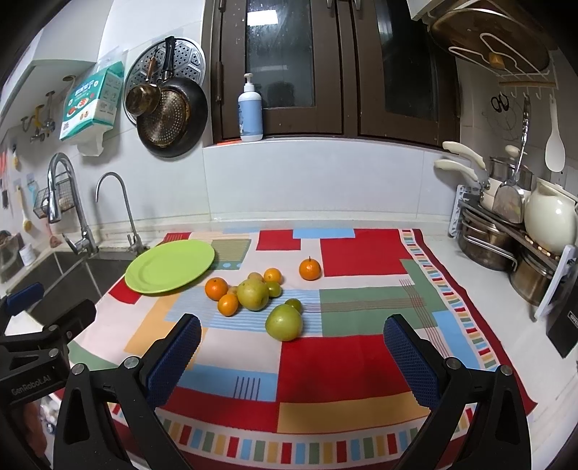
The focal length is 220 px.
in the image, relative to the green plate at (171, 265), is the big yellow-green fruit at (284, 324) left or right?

right

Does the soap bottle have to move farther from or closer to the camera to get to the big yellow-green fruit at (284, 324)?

closer

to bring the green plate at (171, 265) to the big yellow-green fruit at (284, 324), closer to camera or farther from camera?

closer

